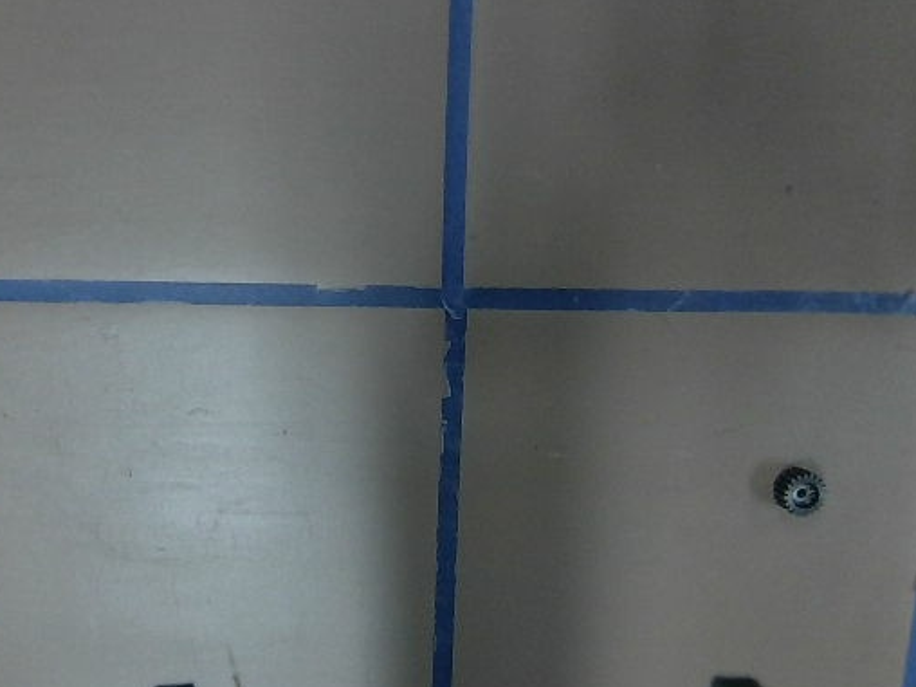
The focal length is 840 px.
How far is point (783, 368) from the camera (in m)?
0.395
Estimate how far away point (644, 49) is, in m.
0.365
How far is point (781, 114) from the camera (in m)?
0.372
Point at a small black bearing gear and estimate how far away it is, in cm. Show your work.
Position in the image: (797, 489)
Edge pixels: (775, 479), (821, 502)
Apparent size = sqrt((821 - 775)**2 + (502 - 479)**2) = 51 px
True size ~ 2.4 cm
Distance from the camera = focal length * true size / apparent size = 840 * 2.4 / 51 = 39.5 cm
